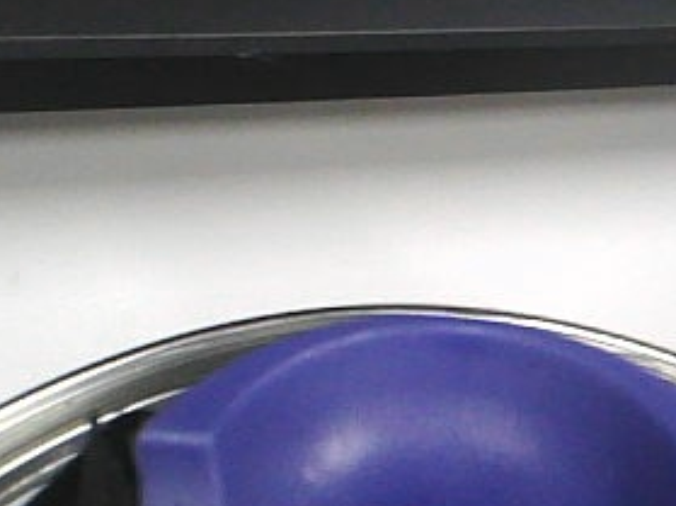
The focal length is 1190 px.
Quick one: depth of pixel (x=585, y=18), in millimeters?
387mm
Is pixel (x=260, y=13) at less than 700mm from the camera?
yes
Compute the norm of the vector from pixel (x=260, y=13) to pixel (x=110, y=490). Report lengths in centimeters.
27.8cm
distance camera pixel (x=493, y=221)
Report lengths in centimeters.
46.8cm
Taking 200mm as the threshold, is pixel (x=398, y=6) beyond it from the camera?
yes
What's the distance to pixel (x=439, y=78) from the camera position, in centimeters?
36.7cm
